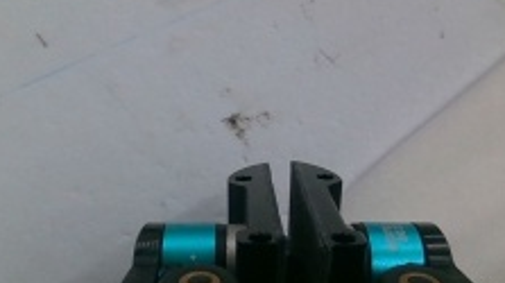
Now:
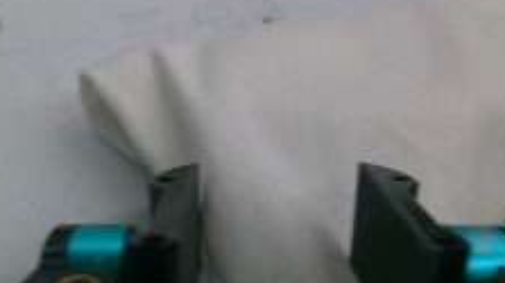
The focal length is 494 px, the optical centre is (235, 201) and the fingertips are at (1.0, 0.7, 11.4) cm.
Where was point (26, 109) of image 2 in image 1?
[97, 130]
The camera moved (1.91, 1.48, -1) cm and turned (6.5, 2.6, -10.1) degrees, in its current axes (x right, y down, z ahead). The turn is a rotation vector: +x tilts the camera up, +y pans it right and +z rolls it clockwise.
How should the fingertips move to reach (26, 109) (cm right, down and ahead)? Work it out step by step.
Same point in image 1: (97, 130)
Lens distortion: small
With the camera's turn undone = (97, 130) rotated by (-6.5, -2.6, 10.1) degrees = (84, 161)
Disparity in x = 84 − 26 = 58 px
Pixels from centre = 84 − 235 = -151 px
Depth = (focal length × move right − pixels from centre × move ahead) / disparity = (494 × 1.91 − (-151) × (-1)) / 58 = (943.54 − 151) / 58 = 792.54 / 58 = 13.7 cm
Right of the camera = (x − centre x) × depth / focal length = (26 − 235) × 13.7 / 494 = -5.8 cm
Down from the camera = (y − centre y) × depth / focal length = (109 − 201) × 13.7 / 494 = -2.6 cm
From the fingertips = (right, down, depth) − fingertips = (-5.8, -2.6, 13.7) − (1.0, 0.7, 11.4) = (-6.8, -3.3, 2.3) cm
Between the fingers? no
